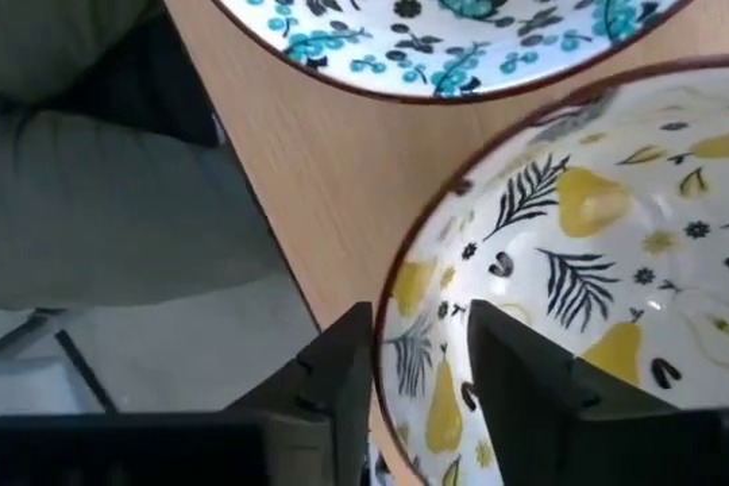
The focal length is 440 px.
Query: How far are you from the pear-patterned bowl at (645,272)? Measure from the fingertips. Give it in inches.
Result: 2.9 inches.
